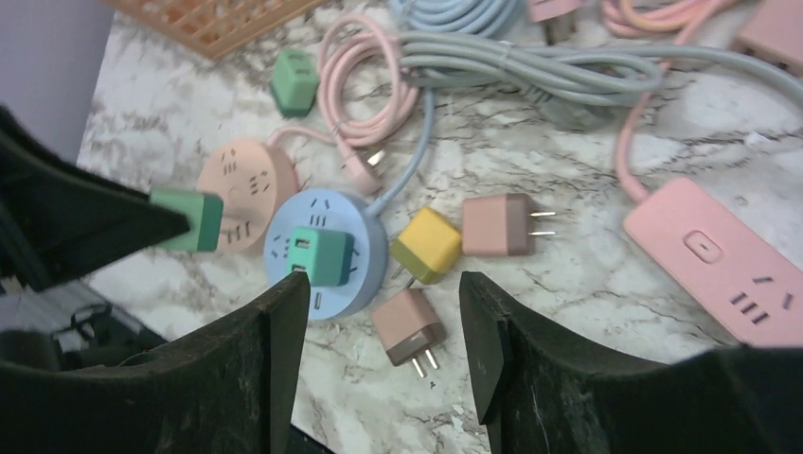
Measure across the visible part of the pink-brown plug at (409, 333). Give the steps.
Actual span ≈ 4.6 cm
Edge pixels: (383, 348), (438, 317)
Span in pixels = √((438 - 383)² + (348 - 317)²) = 63 px
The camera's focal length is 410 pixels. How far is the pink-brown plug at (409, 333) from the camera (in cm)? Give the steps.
Depth = focal length × actual span / span in pixels = 410 × 4.6 / 63 = 29.9 cm
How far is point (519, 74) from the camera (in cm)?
25.6
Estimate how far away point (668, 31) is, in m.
0.255
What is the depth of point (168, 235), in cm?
27.2
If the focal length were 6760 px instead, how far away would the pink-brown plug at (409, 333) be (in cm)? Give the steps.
Depth = focal length × actual span / span in pixels = 6760 × 4.6 / 63 = 493.6 cm
